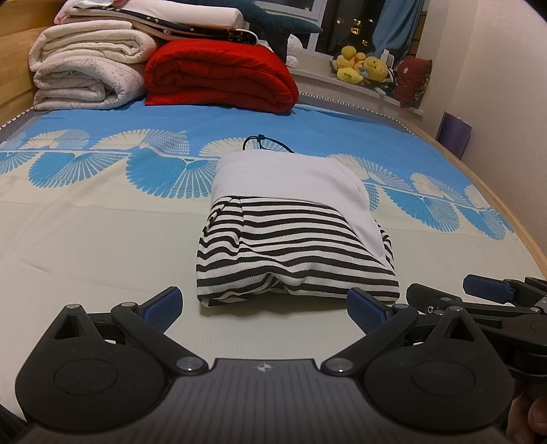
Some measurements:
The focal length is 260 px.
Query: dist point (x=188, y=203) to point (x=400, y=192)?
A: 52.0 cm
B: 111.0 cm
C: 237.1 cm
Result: A
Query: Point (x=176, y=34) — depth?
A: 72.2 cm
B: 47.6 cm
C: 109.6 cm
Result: A
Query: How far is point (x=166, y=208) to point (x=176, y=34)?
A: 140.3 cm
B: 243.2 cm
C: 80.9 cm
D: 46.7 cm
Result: C
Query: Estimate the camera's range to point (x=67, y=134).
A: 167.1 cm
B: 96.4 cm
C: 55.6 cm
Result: C
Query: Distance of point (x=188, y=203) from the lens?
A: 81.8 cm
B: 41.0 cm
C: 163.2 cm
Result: B
